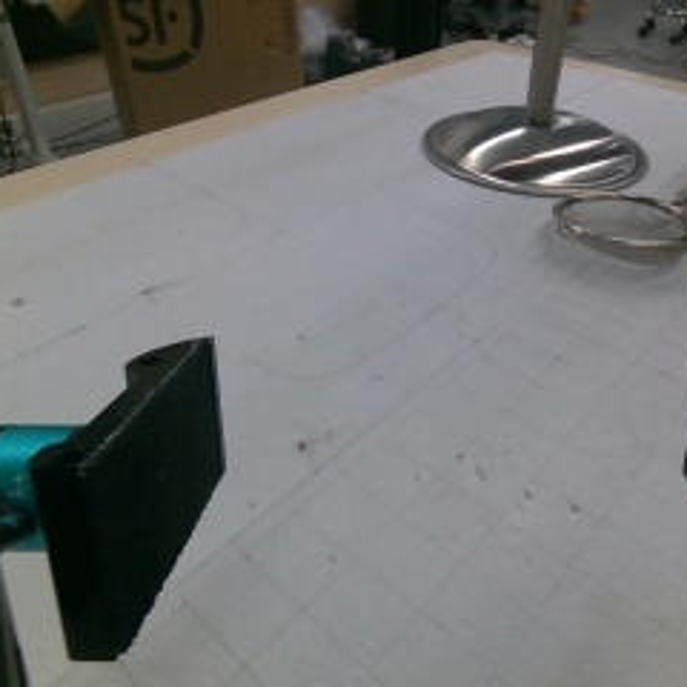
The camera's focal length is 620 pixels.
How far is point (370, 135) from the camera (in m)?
0.431
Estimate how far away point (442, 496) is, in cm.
19.5
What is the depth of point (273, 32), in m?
1.751
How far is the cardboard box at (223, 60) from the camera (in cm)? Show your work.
Physical size ≈ 52.6 cm
Opposite edges: (108, 68), (300, 55)
Size in the image = √((300 − 108)² + (68 − 55)²) = 192 px
Distance = focal length × physical size ÷ size in the image = 620 × 52.6 ÷ 192 = 169.9 cm
